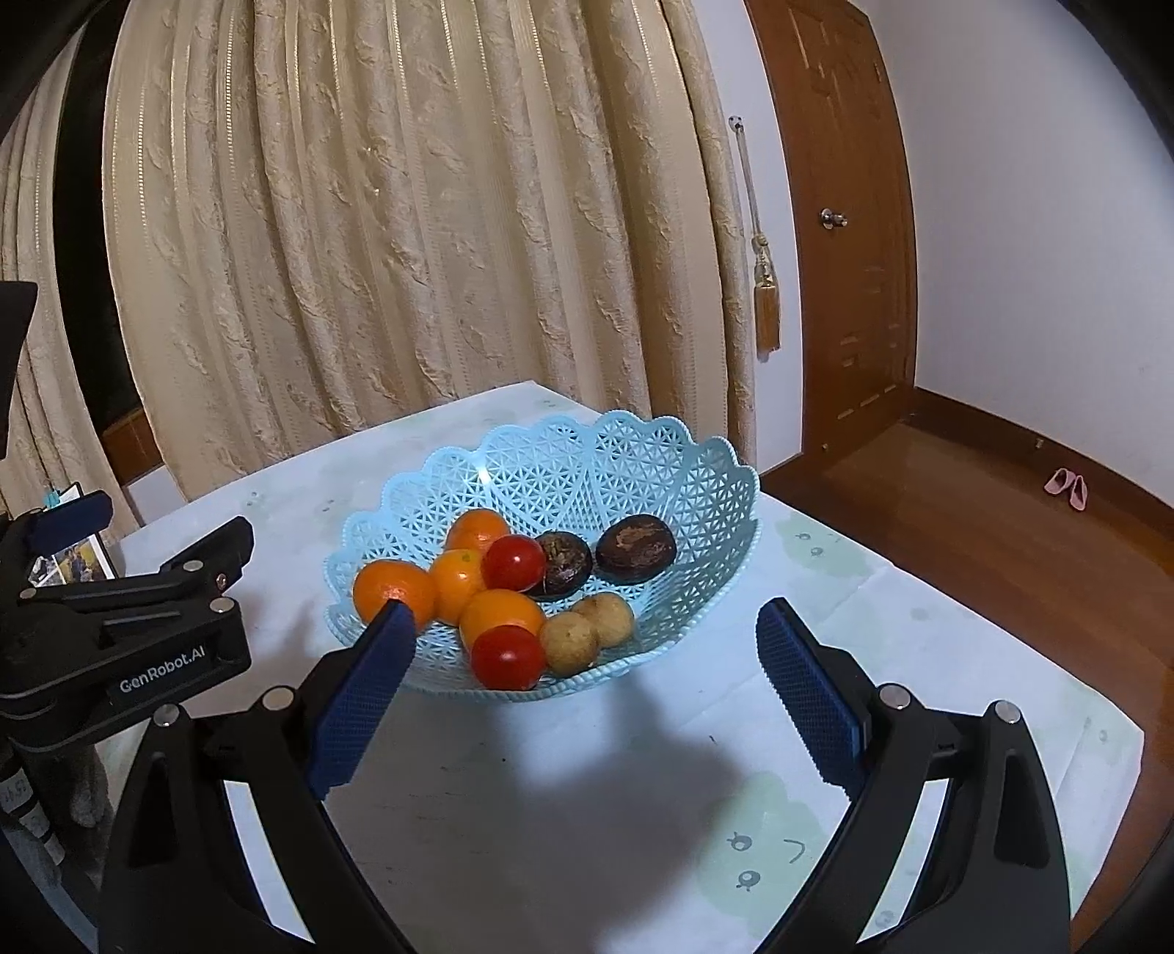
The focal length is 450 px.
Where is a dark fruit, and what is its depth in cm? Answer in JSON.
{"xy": [637, 548], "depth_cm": 22.0}
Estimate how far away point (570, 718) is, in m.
0.168
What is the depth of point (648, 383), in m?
0.934
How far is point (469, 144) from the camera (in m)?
0.622
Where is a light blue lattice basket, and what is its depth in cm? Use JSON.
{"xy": [560, 472], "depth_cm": 30.3}
